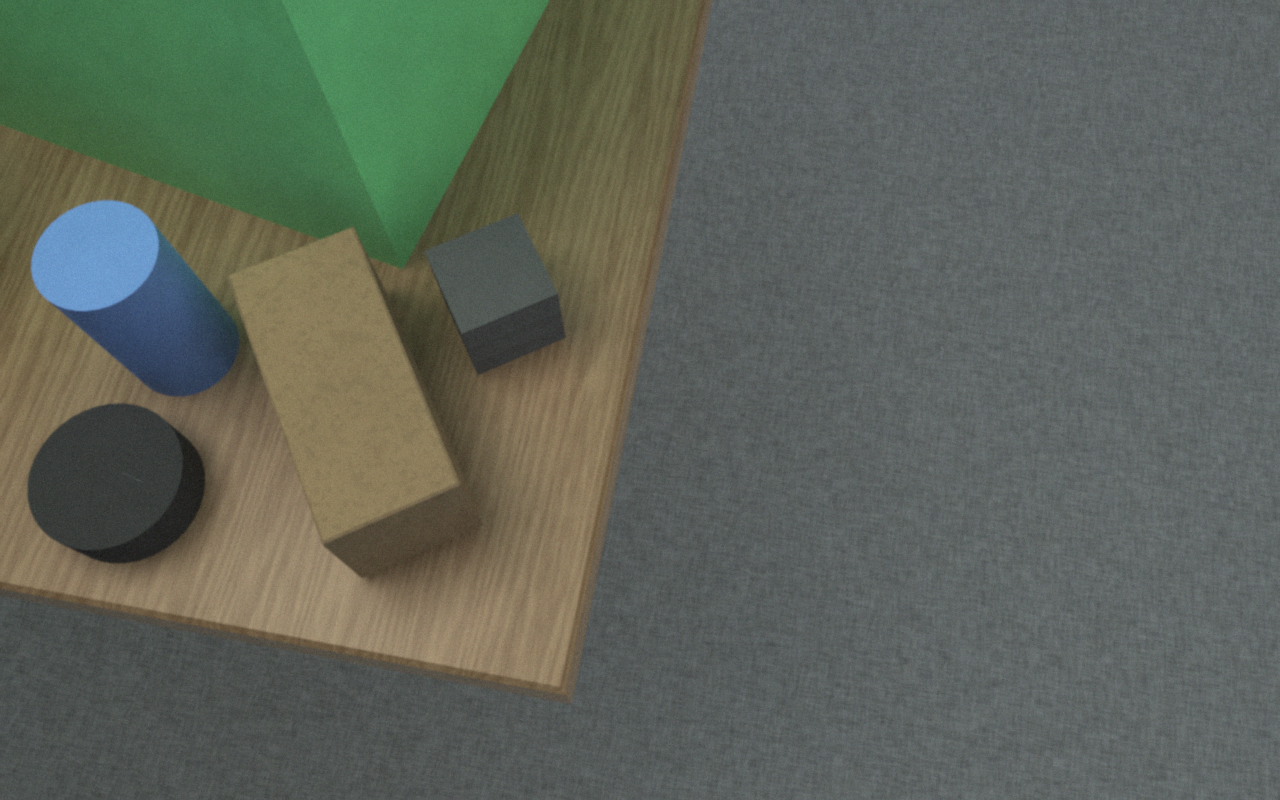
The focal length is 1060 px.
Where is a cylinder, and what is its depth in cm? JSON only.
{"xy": [135, 297], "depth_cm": 30.8}
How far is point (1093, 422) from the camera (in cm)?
104.9
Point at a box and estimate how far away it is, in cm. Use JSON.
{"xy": [352, 405], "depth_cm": 31.4}
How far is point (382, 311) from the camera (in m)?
0.325
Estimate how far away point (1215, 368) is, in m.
1.069
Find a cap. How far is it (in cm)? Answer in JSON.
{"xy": [116, 483], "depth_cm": 33.4}
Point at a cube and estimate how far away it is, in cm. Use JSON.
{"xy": [497, 293], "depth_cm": 34.0}
